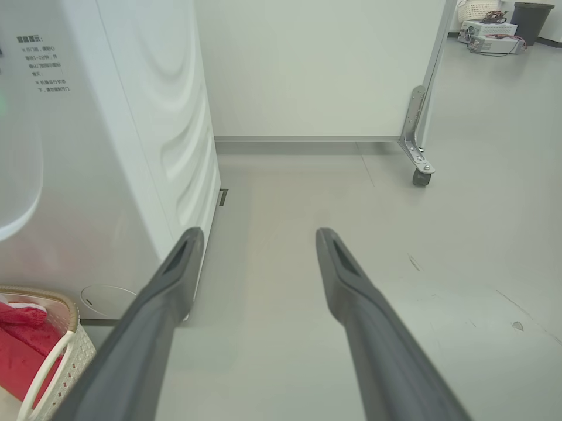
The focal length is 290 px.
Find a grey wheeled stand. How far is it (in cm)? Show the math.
Location: (408, 141)
Opposite edges: (410, 98), (419, 185)
Apparent size = √((419 − 410)² + (185 − 98)²) = 87 px
True size ≈ 25.6 cm
Distance = focal length × true size ÷ apparent size = 290 × 25.6 ÷ 87 = 85.3 cm
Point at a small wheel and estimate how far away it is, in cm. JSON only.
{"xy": [421, 179], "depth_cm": 80.1}
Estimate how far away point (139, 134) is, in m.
0.341
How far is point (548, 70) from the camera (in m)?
1.705
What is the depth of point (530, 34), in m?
2.539
